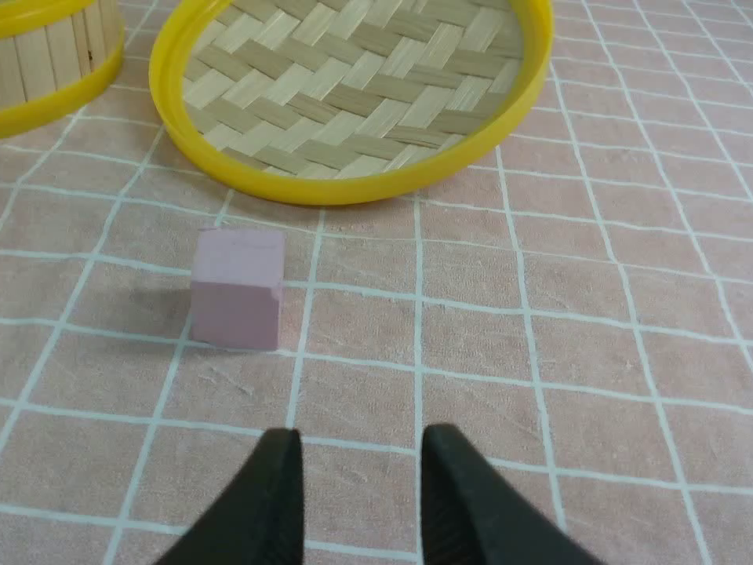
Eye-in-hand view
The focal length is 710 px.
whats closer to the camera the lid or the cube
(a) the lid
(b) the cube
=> (b) the cube
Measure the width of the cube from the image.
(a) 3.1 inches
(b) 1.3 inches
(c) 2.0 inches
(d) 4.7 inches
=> (b) 1.3 inches
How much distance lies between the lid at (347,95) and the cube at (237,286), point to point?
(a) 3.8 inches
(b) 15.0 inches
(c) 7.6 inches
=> (c) 7.6 inches
